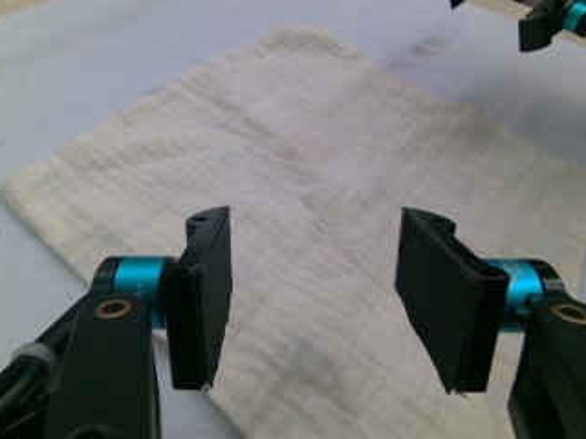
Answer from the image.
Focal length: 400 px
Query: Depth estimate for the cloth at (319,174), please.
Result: 26.0 cm.
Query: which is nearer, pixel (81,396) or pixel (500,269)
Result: Pixel (81,396).
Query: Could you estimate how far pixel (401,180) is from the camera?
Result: 26.8 cm.
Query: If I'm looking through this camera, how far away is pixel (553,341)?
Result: 6.2 cm.
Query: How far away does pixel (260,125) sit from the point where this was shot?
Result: 28.2 cm.
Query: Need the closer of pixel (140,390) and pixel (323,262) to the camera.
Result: Pixel (140,390).
